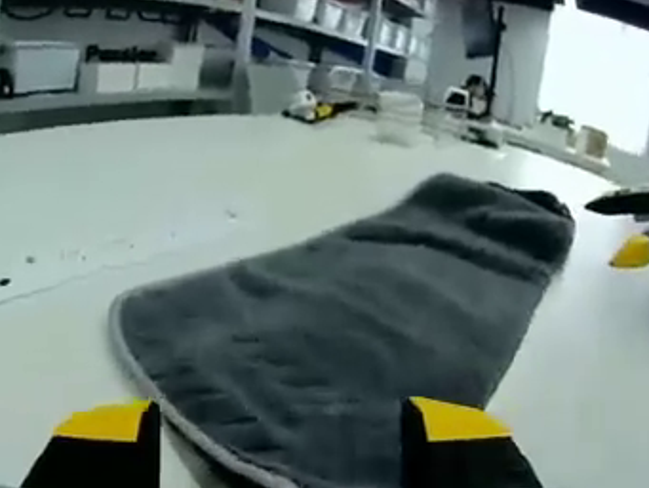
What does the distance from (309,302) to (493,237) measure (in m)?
0.257

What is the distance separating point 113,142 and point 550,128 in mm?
3554

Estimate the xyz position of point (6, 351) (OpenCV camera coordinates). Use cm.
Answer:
(-17.2, 6.2, 16.6)

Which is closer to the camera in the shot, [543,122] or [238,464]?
[238,464]

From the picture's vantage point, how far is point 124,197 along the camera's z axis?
0.398m

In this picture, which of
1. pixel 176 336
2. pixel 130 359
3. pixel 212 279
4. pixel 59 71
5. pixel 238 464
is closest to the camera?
pixel 238 464

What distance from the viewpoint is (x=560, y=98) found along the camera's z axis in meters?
5.017

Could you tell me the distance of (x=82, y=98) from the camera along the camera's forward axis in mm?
1645

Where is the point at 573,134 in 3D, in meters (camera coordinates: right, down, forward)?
(2.436, -1.006, 3.257)

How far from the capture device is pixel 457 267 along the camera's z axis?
0.356 m

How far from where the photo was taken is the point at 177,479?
0.447ft

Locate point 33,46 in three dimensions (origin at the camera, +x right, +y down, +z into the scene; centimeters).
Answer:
(-140.6, -97.0, 142.4)

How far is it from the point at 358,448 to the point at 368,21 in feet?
12.921

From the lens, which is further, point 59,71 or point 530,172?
point 59,71

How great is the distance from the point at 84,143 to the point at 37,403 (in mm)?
582

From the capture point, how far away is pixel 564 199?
0.800 metres

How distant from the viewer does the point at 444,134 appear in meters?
1.270

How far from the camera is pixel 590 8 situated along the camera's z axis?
14.456ft

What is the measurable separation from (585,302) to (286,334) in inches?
12.28

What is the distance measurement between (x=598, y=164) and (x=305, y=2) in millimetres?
2567

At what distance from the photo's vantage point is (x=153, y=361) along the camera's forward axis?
0.186m

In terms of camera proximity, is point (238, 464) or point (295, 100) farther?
point (295, 100)

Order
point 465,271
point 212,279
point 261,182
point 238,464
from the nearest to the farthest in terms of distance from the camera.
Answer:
point 238,464
point 212,279
point 465,271
point 261,182
